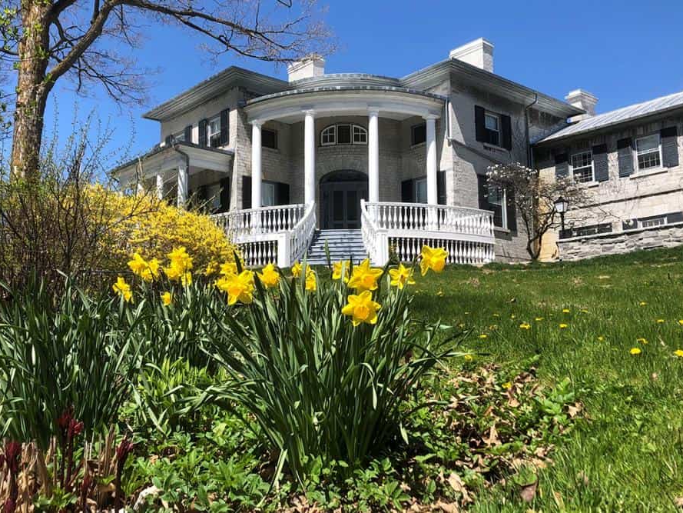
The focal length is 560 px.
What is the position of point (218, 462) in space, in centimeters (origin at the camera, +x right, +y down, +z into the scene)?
(-54, 91, 248)

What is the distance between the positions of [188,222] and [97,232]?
3360 mm

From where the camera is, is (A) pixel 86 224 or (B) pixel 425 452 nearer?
(B) pixel 425 452

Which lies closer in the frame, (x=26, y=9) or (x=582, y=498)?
(x=582, y=498)

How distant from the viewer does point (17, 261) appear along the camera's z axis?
205 inches

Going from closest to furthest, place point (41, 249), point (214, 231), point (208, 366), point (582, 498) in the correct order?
point (582, 498) → point (208, 366) → point (41, 249) → point (214, 231)

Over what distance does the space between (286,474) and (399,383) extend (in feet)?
2.09

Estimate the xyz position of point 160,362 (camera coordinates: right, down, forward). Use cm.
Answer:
(-111, 65, 346)

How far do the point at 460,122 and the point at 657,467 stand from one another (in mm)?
18816

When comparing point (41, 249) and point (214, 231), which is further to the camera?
point (214, 231)

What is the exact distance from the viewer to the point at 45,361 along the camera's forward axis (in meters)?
2.69

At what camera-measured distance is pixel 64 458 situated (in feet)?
7.38

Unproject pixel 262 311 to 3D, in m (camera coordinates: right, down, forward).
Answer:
(-0.35, 0.24, 2.52)

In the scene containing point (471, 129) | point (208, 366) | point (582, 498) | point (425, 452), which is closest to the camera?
point (582, 498)

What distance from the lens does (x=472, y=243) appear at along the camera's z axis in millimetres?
17880

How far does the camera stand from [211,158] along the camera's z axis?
20.2 meters

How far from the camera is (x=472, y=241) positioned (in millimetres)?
17802

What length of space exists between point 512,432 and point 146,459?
1821 mm

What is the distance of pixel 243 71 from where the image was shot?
2006cm

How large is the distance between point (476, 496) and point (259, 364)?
3.49ft

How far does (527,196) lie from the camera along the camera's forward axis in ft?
66.6

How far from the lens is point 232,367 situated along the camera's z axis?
8.40ft

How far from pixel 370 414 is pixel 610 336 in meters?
2.93
